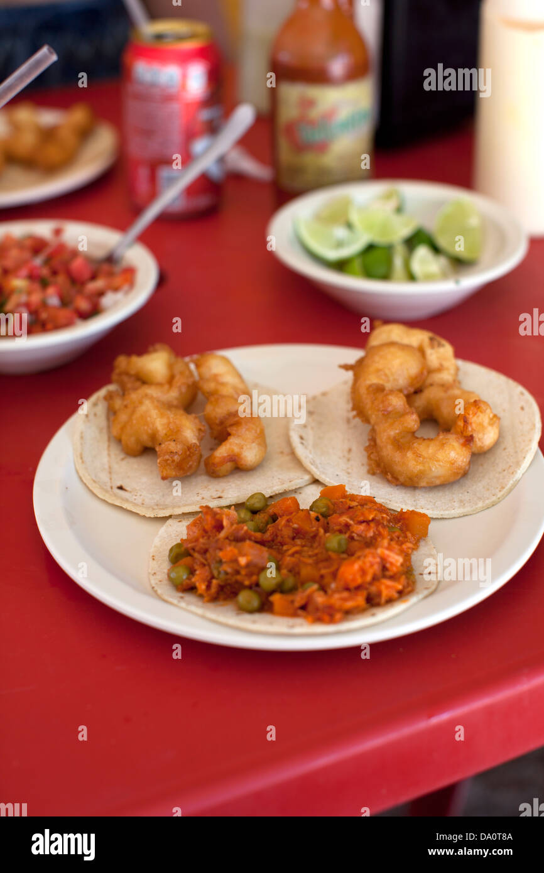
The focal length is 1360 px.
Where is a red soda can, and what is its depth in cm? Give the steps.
Location: (172, 112)
Edge pixels: (168, 19), (172, 215)
Span in pixels = √((172 - 168)² + (215 - 19)²) = 196 px
Actual span ≈ 12.4 cm
Depth = focal length × actual span / span in pixels = 1360 × 12.4 / 196 = 86.0 cm
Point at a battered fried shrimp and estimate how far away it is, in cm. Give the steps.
Location: (228, 417)
Edge pixels: (212, 353), (241, 469)
Span in pixels = √((241 - 212)² + (469 - 353)²) = 120 px
Actual span ≈ 5.6 cm
Depth = focal length × actual span / span in pixels = 1360 × 5.6 / 120 = 63.5 cm
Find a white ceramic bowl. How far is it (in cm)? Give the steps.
Location: (402, 292)
Edge pixels: (275, 249), (525, 252)
Span in pixels = √((525 - 275)² + (252 - 249)²) = 250 px
Actual span ≈ 14.2 cm
Depth = focal length × actual span / span in pixels = 1360 × 14.2 / 250 = 77.2 cm
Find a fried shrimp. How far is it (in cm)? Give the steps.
Location: (156, 409)
Edge pixels: (139, 355), (179, 476)
Span in pixels = √((179 - 139)² + (476 - 355)²) = 127 px
Actual span ≈ 6.0 cm
Depth = focal length × actual span / span in pixels = 1360 × 6.0 / 127 = 64.3 cm
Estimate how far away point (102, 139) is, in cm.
102.3
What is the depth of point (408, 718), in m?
0.530
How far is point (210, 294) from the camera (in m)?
0.829
